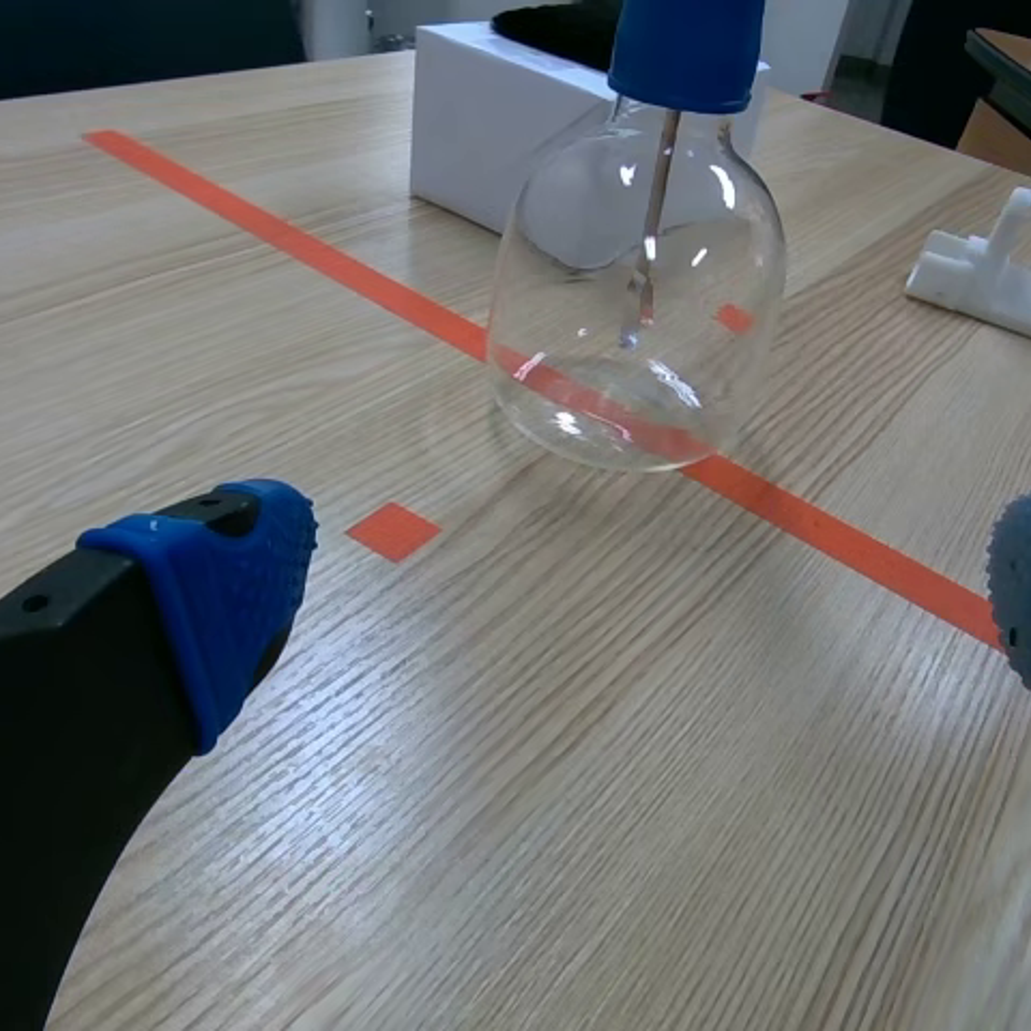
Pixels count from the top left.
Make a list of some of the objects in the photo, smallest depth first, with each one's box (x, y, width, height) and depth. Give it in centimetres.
- clear glass flask: [488, 99, 298, 371], 23.8 cm
- white box: [410, 21, 359, 211], 38.0 cm

